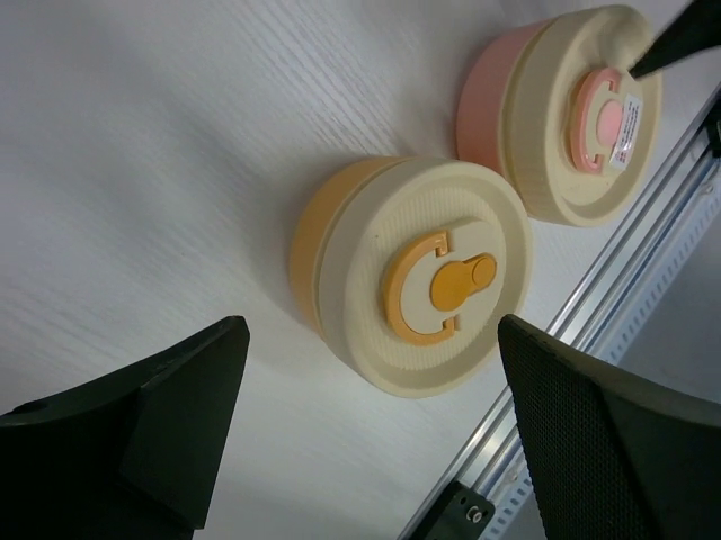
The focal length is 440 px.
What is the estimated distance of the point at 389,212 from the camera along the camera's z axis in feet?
0.599

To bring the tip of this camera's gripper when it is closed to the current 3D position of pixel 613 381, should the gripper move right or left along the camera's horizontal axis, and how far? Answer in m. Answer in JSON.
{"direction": "right", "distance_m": 0.049}

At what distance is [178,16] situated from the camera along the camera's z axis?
17.7cm

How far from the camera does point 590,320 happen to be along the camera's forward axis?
404 millimetres

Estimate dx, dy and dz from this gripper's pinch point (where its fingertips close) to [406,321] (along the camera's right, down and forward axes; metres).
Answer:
(0.017, 0.004, 0.049)

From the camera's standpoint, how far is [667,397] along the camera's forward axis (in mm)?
79

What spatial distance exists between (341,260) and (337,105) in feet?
0.289

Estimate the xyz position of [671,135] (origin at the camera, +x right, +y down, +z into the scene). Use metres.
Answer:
(0.279, -0.124, 0.398)

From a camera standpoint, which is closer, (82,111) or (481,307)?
(82,111)

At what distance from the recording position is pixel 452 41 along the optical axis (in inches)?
9.76

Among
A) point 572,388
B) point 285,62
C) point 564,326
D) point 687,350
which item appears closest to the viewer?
point 572,388

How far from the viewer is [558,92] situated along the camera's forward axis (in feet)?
0.707

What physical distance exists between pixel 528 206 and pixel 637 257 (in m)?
0.238

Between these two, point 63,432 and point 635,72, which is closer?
point 63,432

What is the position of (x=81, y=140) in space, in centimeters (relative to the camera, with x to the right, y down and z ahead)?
(-11.2, -5.2, 17.1)

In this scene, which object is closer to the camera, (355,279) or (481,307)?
(355,279)

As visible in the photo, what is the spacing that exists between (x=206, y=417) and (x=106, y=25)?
6.02 inches

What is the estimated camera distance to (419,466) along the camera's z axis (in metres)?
0.335

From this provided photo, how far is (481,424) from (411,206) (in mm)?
244

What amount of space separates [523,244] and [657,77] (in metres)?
0.134

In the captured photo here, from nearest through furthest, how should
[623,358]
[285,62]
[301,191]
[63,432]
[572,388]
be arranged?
[63,432], [572,388], [285,62], [301,191], [623,358]

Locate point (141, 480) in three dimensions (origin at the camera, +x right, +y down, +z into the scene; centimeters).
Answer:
(-4.4, 4.1, 8.4)

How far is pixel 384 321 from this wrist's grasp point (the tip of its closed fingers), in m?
0.050

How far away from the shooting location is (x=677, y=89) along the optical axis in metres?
0.381

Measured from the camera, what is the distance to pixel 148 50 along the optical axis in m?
0.175

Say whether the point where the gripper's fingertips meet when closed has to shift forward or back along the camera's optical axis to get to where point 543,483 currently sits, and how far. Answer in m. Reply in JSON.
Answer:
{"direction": "back", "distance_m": 0.038}

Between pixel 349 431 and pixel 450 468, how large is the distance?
0.388 ft
